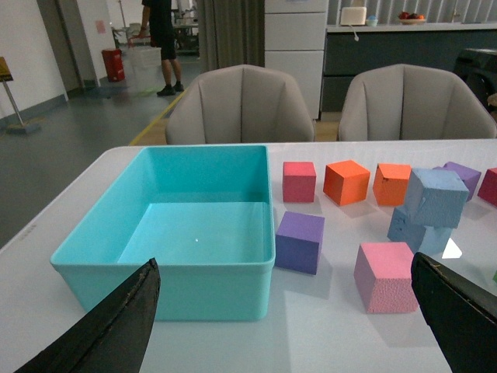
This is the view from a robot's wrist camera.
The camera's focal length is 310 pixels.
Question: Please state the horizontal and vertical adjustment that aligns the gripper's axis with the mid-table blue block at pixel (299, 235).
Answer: 59 mm to the right / 187 mm down

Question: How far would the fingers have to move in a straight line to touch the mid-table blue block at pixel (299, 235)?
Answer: about 318 mm

